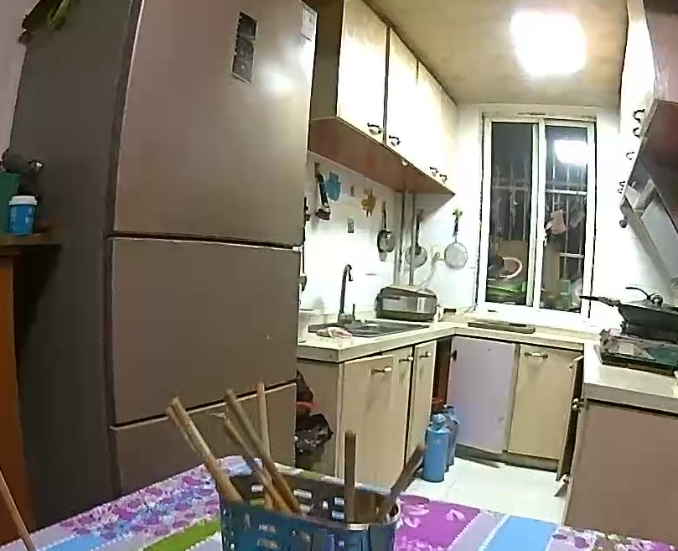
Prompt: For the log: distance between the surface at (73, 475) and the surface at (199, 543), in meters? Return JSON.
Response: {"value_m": 0.591}

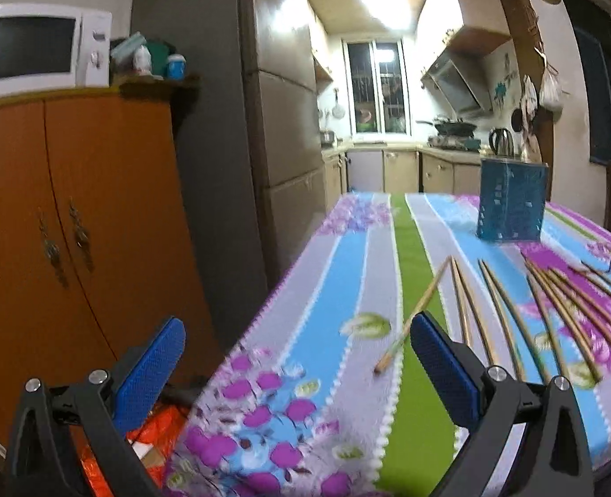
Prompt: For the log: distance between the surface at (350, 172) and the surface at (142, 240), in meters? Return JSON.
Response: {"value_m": 2.631}

